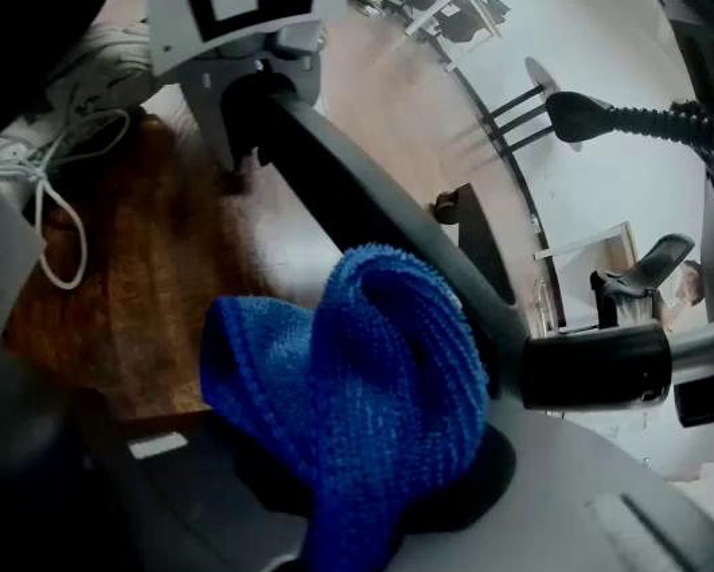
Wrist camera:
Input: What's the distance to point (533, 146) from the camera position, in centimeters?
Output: Looks like 132.8 centimeters.
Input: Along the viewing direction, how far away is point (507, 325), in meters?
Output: Roughly 0.102 meters.
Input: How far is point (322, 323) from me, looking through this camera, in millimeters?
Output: It's about 65 millimeters away.
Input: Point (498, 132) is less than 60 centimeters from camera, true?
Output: nope
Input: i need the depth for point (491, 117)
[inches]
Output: Looks like 56.4 inches.
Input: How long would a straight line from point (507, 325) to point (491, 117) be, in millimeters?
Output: Close to 2546 millimeters.
